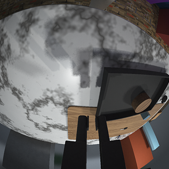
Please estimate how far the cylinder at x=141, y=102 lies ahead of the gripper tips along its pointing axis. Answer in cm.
3.4 cm

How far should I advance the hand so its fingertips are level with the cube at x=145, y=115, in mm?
60 mm

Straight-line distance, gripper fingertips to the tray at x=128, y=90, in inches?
3.8 in

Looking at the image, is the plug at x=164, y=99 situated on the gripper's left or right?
Right

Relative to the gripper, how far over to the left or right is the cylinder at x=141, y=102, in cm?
Right 11.8 cm

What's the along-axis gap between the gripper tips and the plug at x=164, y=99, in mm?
71 mm

